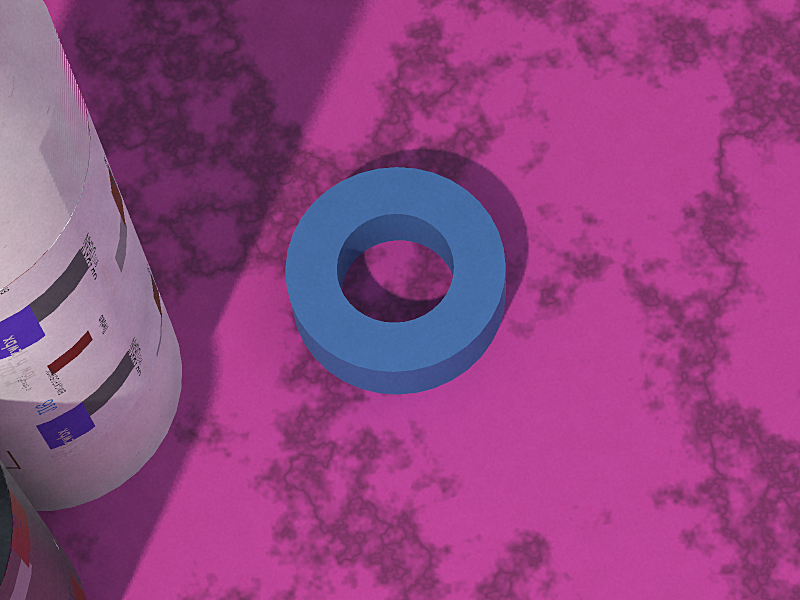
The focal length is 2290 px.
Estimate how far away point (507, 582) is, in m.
0.61
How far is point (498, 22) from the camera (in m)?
0.67
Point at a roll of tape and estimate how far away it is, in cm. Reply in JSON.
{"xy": [369, 224], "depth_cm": 63.4}
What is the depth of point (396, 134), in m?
0.66
